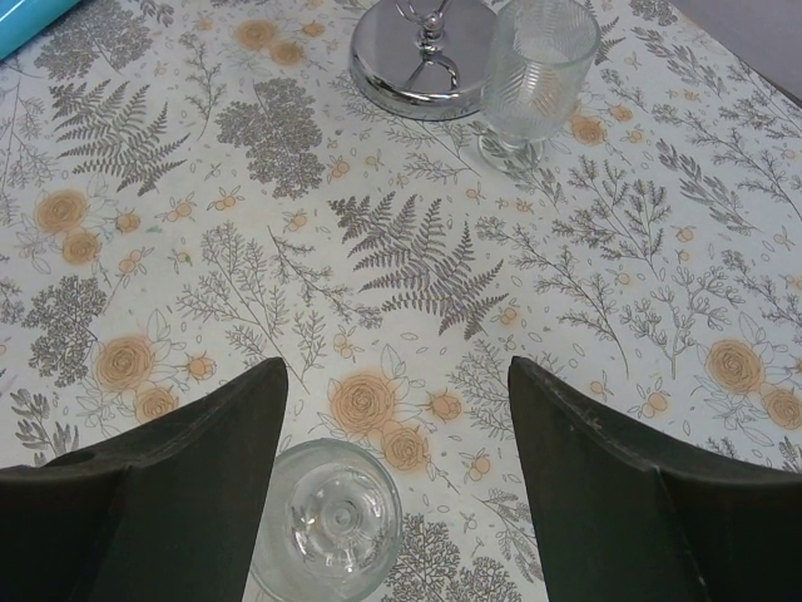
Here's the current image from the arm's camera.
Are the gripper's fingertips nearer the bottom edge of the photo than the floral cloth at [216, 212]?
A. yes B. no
A.
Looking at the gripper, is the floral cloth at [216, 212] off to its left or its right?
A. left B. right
A.
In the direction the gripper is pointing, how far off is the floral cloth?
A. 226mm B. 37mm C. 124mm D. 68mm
A.
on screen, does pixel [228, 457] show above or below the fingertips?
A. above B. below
B.
